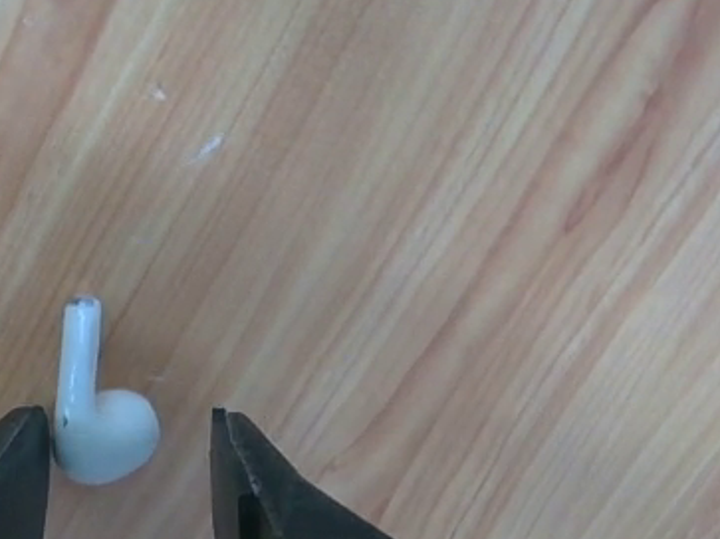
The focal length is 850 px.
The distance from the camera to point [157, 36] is 13.0 cm.
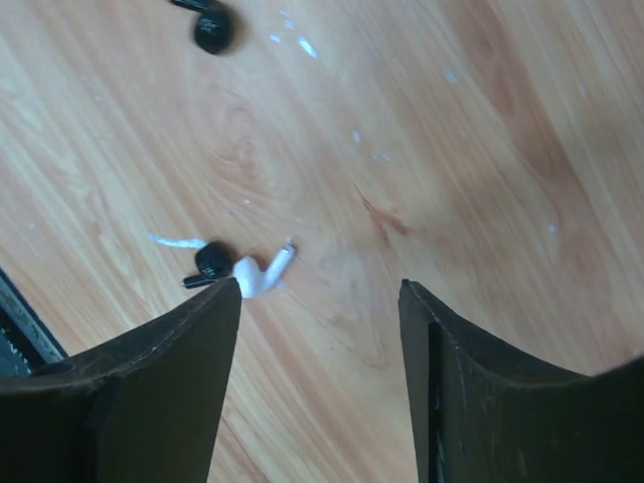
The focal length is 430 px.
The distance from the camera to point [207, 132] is 18.5 cm.
